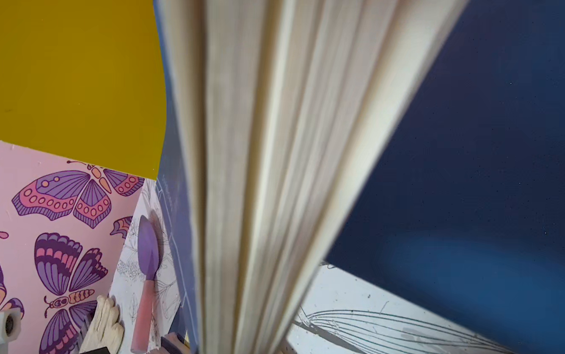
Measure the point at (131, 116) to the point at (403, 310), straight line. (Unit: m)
approx. 0.256 m

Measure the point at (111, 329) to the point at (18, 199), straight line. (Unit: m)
approx. 0.293 m

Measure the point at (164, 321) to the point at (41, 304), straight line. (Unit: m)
approx. 0.349 m

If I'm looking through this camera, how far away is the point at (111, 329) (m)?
approx. 0.495 m

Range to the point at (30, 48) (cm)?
approx. 15.5 cm

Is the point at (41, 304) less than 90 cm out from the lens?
yes

